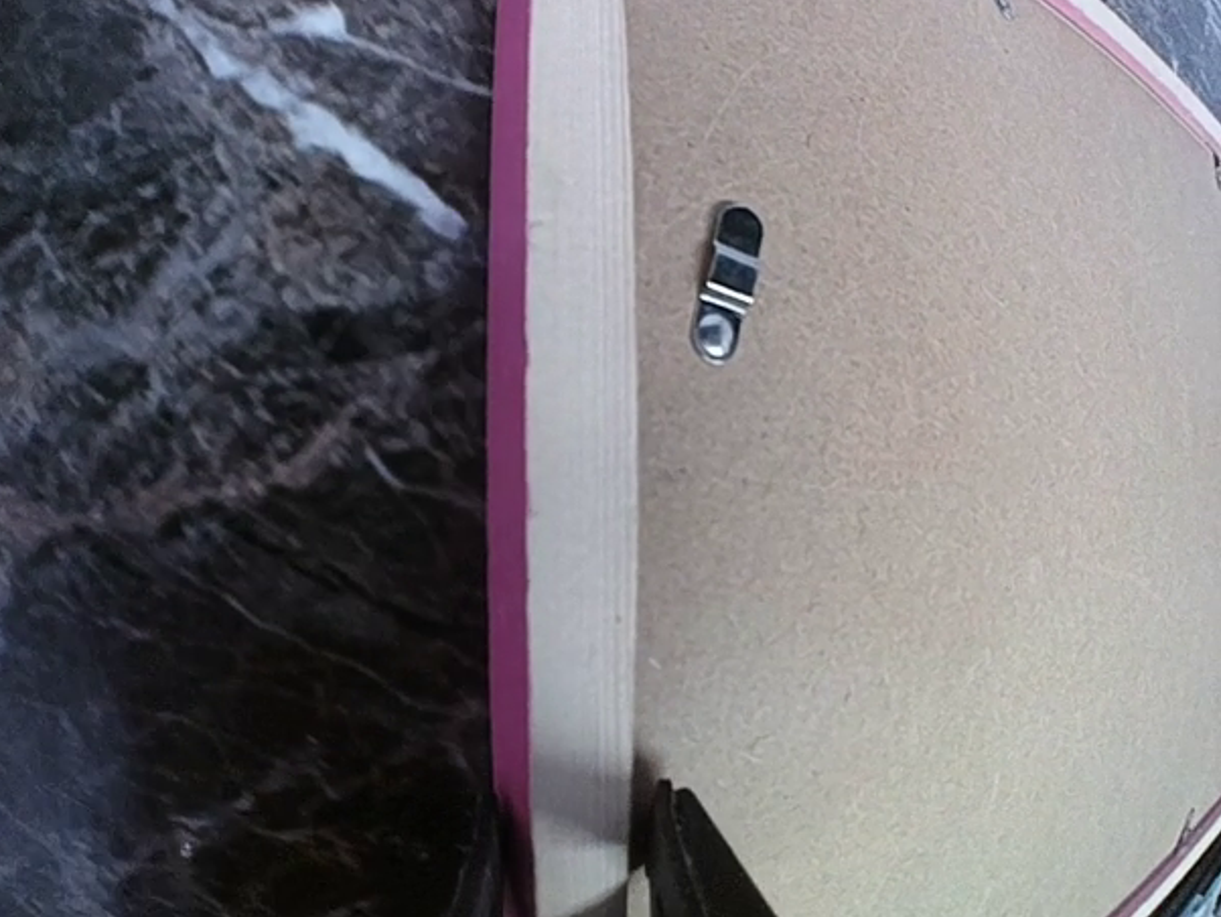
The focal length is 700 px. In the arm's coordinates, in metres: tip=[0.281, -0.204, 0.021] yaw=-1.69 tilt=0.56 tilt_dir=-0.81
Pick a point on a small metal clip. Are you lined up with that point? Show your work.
Small metal clip: pixel (729, 287)
Where the gripper would land: (576, 821)
Error right in the image ≈ 0.030 m
Error up in the image ≈ 0.079 m
Image right, in the arm's axes = (cos(yaw), sin(yaw)) = (cos(-1.69), sin(-1.69)) = (-0.119, -0.993)
Image up, in the arm's axes = (-sin(yaw), cos(yaw)) = (0.993, -0.119)
Move = error right × image right + error up × image up = 0.030 × (-0.119, -0.993) + 0.079 × (0.993, -0.119) = (0.075, -0.039) m
New position = tip + move = (0.281, -0.204) + (0.075, -0.039) = (0.356, -0.243) m
Distance to move = √(0.075² + (-0.039)²) = 0.085 m
Lined up (within 0.02 m)? 0.085 ≥ 0.02, so no
